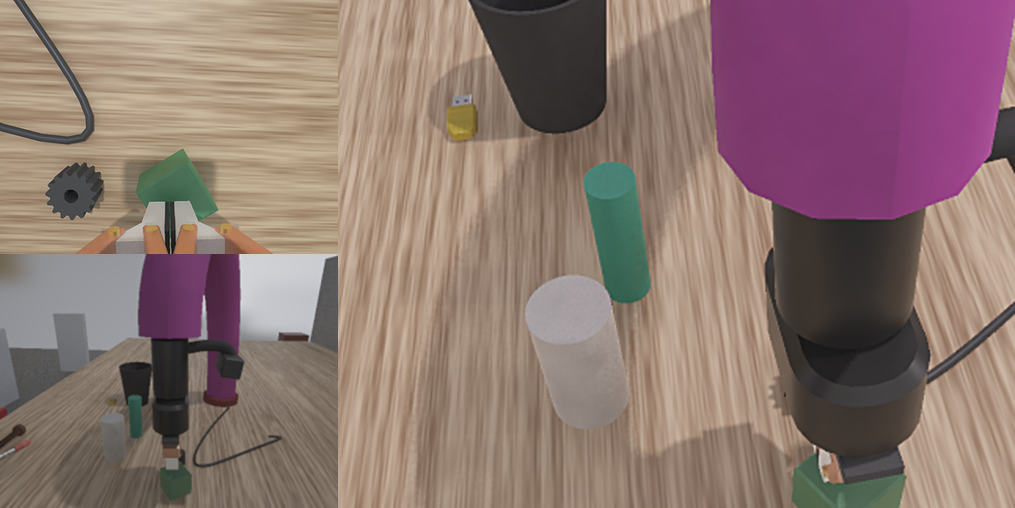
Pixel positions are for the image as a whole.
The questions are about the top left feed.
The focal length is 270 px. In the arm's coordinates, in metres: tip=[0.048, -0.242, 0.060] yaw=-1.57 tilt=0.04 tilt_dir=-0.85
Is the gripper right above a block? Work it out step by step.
Block: at (175, 186)
Where the gripper would land: (169, 210)
Offset right in the image: about 0.004 m
Offset up in the image: about 0.014 m
Image right, in the arm's axes = (cos(yaw), sin(yaw)) = (cos(-1.57), sin(-1.57)) = (0.001, -1.000)
Image up, in the arm's axes = (-sin(yaw), cos(yaw)) = (1.000, 0.001)
Move = offset right * image right + offset up * image up = 0.004 * (0.001, -1.000) + 0.014 * (1.000, 0.001) = (0.014, -0.004) m
Goal = tip + move = (0.048, -0.242) + (0.014, -0.004) = (0.062, -0.246) m
Distance to move = sqrt(0.014^2 + (-0.004)^2) = 0.015 m
Lined up (within 0.02 m)? 0.015 < 0.02, so yes
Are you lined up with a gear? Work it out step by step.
Gear: at (78, 183)
Where the gripper would land: (169, 210)
Offset right in the image: about -0.051 m
Offset up in the image: about 0.013 m
Image right, in the arm's axes = (cos(yaw), sin(yaw)) = (cos(-1.57), sin(-1.57)) = (0.001, -1.000)
Image up, in the arm's axes = (-sin(yaw), cos(yaw)) = (1.000, 0.001)
Move = offset right * image right + offset up * image up = -0.051 * (0.001, -1.000) + 0.013 * (1.000, 0.001) = (0.013, 0.051) m
Goal = tip + move = (0.048, -0.242) + (0.013, 0.051) = (0.061, -0.191) m
Distance to move = sqrt(0.013^2 + 0.051^2) = 0.053 m
Lined up (within 0.02 m)? 0.053 >= 0.02, so no
